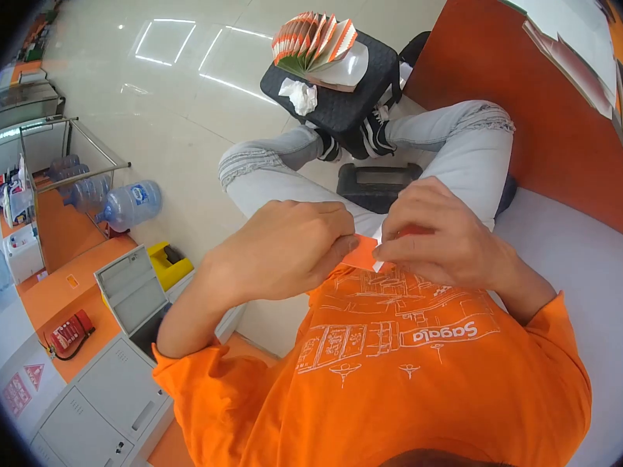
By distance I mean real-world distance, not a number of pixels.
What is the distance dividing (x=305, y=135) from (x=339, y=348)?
0.61 meters

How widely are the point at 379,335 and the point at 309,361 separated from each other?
0.281 feet

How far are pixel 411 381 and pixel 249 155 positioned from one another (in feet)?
1.57

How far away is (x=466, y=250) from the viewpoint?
0.15 metres

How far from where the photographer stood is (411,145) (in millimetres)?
620

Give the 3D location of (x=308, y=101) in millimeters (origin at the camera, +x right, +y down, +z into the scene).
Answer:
(-12, -312, 504)

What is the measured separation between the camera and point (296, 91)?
1.621 ft

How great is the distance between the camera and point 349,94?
498 mm

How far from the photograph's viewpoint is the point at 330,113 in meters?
0.53

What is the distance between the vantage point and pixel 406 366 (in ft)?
0.63

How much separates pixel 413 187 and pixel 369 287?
199 mm

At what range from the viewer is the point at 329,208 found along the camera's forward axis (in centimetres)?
21.7

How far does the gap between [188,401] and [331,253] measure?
229mm

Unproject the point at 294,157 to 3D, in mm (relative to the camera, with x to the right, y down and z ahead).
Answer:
(-47, -202, 617)

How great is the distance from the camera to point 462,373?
0.16 meters

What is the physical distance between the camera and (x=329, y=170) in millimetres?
1032

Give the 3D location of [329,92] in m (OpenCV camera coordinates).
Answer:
(0.040, -0.345, 0.507)
